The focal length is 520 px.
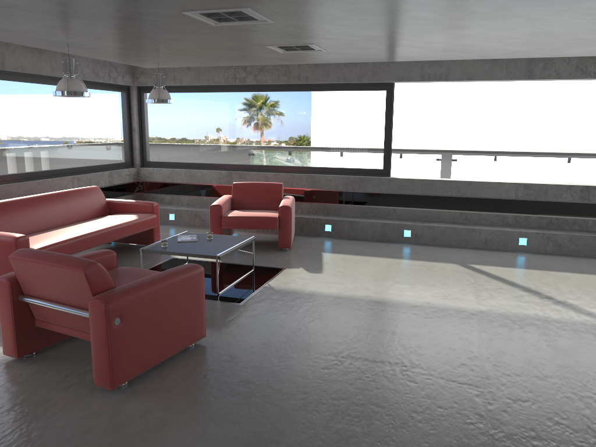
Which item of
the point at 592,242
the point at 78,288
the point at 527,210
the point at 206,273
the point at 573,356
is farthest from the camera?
the point at 527,210

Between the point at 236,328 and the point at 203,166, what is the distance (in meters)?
5.35

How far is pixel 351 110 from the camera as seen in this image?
27.9 feet

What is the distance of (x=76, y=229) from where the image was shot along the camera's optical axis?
628 cm

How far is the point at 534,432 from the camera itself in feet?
10.1

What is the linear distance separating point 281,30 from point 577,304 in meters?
4.03

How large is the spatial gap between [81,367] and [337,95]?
20.0ft

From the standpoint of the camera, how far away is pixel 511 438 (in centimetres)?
302

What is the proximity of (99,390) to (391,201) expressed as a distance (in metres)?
5.83

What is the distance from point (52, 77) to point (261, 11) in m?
5.04

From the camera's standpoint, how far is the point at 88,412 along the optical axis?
3.25m

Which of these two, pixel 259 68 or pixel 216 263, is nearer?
pixel 216 263

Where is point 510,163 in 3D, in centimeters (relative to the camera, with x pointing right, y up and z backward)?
(411, 116, -1000)

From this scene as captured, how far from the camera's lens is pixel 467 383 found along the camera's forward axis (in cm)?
366

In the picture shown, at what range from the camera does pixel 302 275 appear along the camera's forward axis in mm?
6241

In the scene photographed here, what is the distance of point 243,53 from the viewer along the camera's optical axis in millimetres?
6290

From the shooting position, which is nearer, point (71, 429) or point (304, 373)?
point (71, 429)

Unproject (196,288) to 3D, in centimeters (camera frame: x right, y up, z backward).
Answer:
(-81, -52, -411)

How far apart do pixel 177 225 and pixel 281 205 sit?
269 cm

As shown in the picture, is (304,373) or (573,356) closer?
(304,373)

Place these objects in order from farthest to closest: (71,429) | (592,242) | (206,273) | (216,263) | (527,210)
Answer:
(527,210), (592,242), (206,273), (216,263), (71,429)

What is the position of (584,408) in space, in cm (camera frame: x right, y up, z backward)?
(185, -120, -334)

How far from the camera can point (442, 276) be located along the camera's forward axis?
6.27 m
